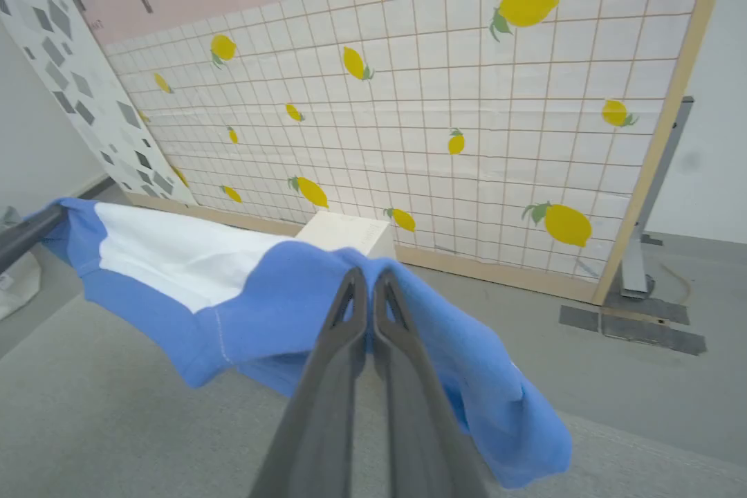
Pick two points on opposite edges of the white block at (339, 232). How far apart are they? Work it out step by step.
True size ≈ 23.9 cm
Opposite edges: (304, 227), (392, 241)
Apparent size = √((392 - 304)² + (241 - 227)²) = 89 px
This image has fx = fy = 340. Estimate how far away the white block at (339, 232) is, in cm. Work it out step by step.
Distance from the camera = focal length · true size / apparent size = 340 · 23.9 / 89 = 91.3 cm
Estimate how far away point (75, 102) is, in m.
1.186
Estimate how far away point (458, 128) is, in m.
0.605
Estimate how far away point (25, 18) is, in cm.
99.5
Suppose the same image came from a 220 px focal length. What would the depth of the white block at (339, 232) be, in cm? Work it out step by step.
Distance from the camera = focal length · true size / apparent size = 220 · 23.9 / 89 = 59.1 cm
